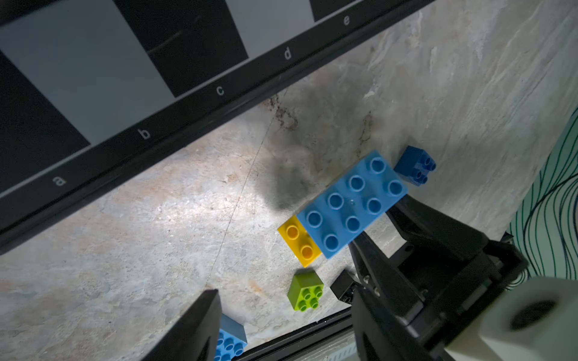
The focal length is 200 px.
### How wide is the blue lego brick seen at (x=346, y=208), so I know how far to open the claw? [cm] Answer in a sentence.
I'd put it at 3.5 cm.

